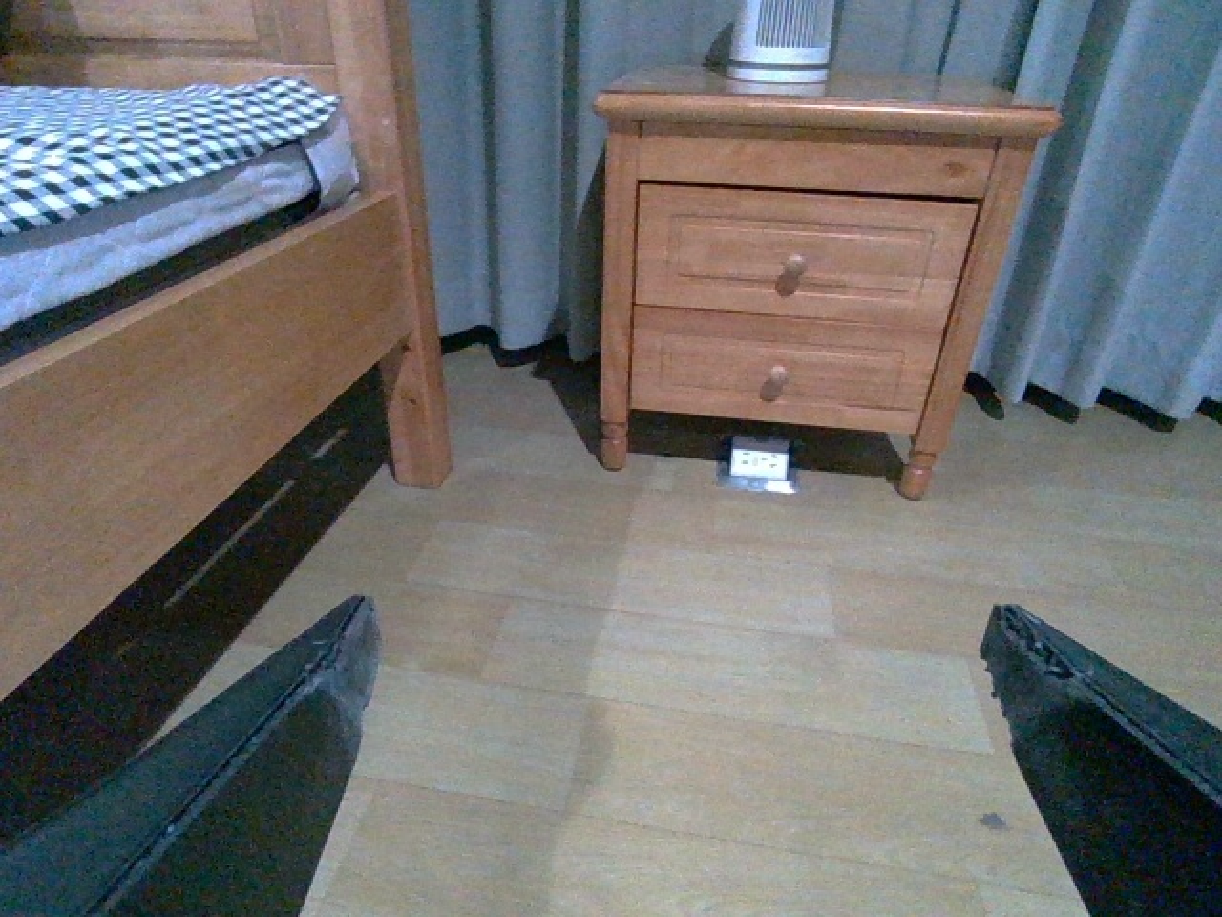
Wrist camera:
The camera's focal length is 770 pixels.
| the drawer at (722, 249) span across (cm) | 14.0 |
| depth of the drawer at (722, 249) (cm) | 89.9 |
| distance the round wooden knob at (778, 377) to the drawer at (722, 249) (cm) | 17.6 |
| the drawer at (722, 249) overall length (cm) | 37.2 |
